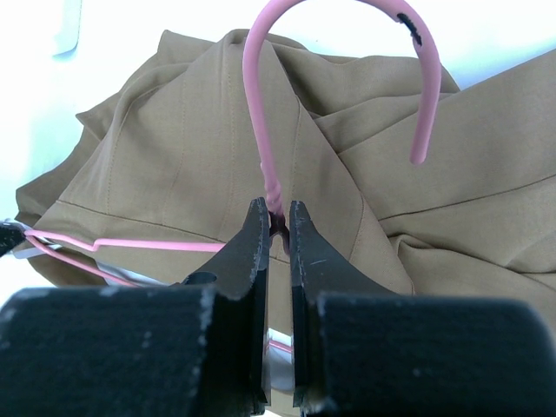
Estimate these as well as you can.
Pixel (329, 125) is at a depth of 26.8 centimeters.
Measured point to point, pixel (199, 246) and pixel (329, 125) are 13.9 centimeters apart.
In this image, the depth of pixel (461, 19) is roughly 28.0 centimeters.
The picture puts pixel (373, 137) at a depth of 25.3 centimeters.
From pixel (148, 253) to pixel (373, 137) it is 19.8 centimeters.
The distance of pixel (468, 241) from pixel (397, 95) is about 12.2 centimeters.
